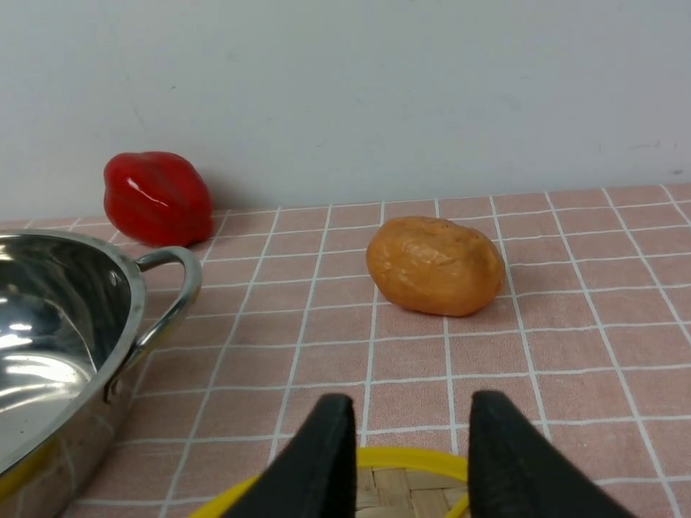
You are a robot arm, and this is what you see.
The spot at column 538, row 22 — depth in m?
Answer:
0.454 meters
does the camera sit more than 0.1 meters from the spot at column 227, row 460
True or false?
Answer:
true
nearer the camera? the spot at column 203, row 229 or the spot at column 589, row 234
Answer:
the spot at column 589, row 234
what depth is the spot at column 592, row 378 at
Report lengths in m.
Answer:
0.330 meters
